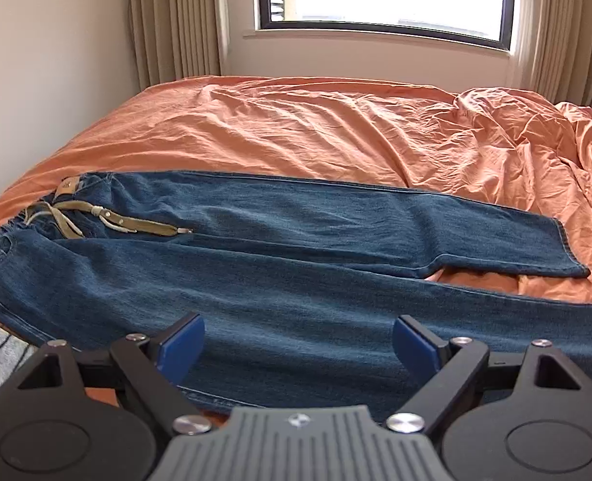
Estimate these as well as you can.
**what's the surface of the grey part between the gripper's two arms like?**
it has straight ridges running along it.

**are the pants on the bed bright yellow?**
no, they're dark blue denim.

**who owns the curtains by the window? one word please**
unknown

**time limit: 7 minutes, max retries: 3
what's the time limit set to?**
7 minutes

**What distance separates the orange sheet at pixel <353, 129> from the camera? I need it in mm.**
812

